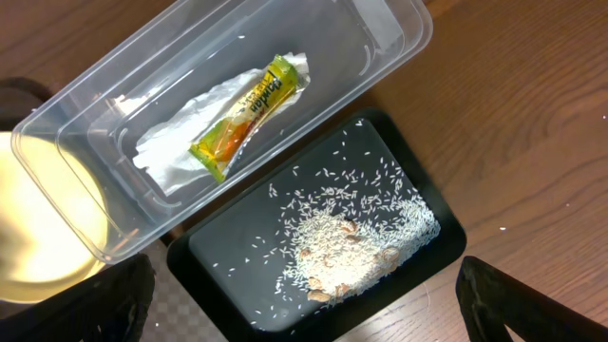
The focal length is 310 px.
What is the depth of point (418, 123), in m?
0.340
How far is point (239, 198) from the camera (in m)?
0.347
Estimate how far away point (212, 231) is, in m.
0.351
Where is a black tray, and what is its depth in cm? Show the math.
Pixel: (233, 295)
Endpoints: (210, 317), (425, 173)
Size in the image = √((425 − 210)² + (317 − 173)²) = 259 px
Actual size ≈ 29.6 cm
Depth = focal length × actual size ÷ size in the image = 310 × 29.6 ÷ 259 = 35.4 cm
